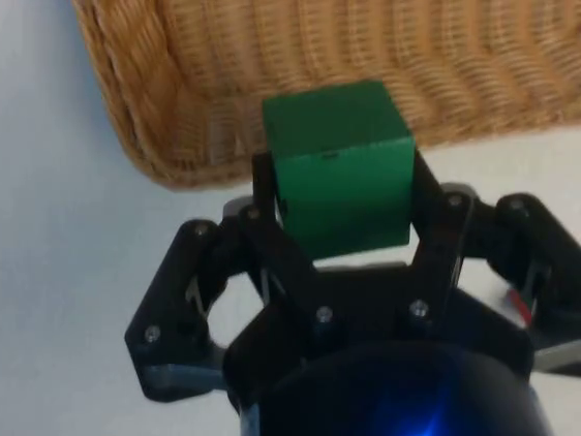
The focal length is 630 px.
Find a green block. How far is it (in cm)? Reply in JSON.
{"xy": [334, 188], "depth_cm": 19.6}
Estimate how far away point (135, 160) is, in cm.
32.1
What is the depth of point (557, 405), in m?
0.567
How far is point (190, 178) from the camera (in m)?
0.331
